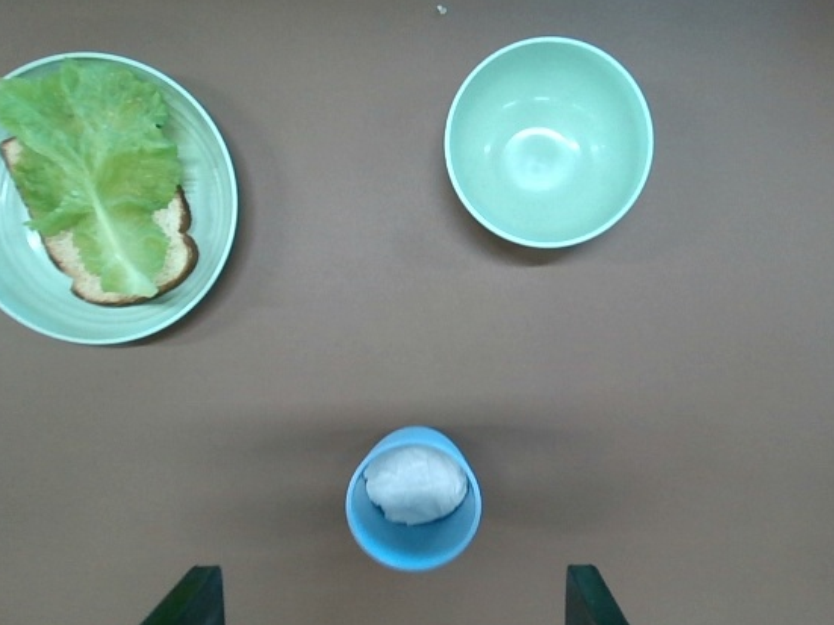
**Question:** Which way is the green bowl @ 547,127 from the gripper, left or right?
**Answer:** Right, I think.

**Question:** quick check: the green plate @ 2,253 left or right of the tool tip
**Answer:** It's left for the green plate @ 2,253.

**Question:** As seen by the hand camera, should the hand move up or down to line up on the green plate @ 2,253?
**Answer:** Up.

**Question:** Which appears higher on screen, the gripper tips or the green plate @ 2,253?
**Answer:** In the image, the green plate @ 2,253 appears higher than the gripper tips.

